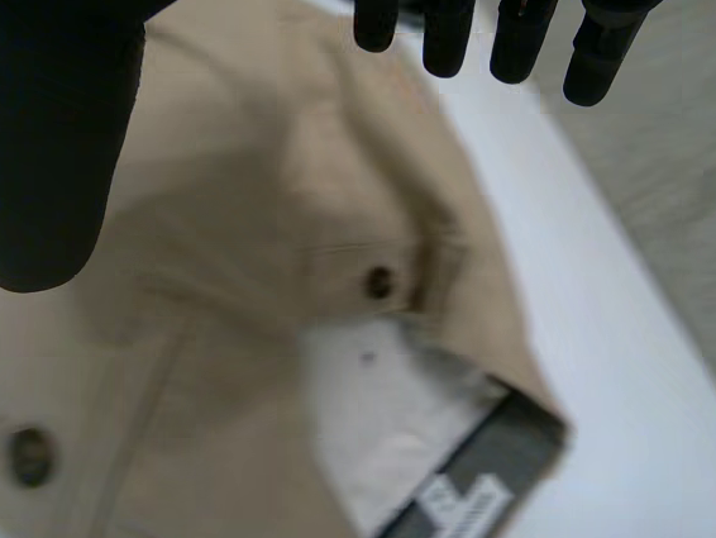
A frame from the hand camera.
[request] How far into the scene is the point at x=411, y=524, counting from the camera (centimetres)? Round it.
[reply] 28 cm
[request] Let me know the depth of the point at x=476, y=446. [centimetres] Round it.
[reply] 33 cm
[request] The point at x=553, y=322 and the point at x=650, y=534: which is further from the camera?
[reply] The point at x=553, y=322
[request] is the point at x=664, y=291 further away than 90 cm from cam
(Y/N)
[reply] N
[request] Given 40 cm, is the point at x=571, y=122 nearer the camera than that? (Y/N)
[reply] N
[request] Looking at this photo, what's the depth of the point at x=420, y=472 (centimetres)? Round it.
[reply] 30 cm
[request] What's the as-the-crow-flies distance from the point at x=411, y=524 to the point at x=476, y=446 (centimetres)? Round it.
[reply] 7 cm
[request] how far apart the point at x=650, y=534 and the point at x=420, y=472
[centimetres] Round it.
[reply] 24 cm
